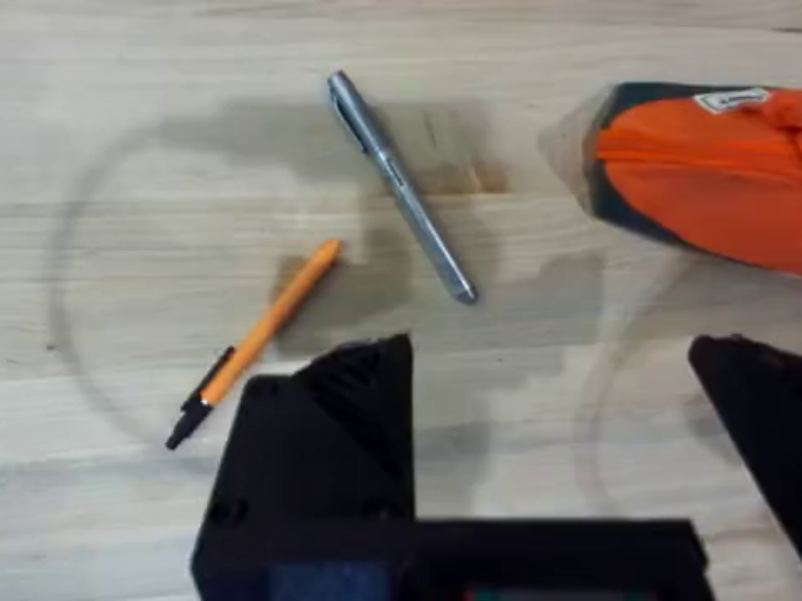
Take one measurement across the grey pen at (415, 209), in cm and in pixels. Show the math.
True size ≈ 14.3 cm
Endpoints: (332, 76), (474, 302)
Size in pixels = √((474 - 332)² + (302 - 76)²) = 267 px
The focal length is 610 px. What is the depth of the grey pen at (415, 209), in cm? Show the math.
Depth = focal length · true size / size in pixels = 610 · 14.3 / 267 = 32.7 cm
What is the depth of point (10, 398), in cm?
32.1
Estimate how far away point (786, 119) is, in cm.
27.5
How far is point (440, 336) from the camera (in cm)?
35.4
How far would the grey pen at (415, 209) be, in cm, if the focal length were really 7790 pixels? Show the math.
Depth = focal length · true size / size in pixels = 7790 · 14.3 / 267 = 417.2 cm
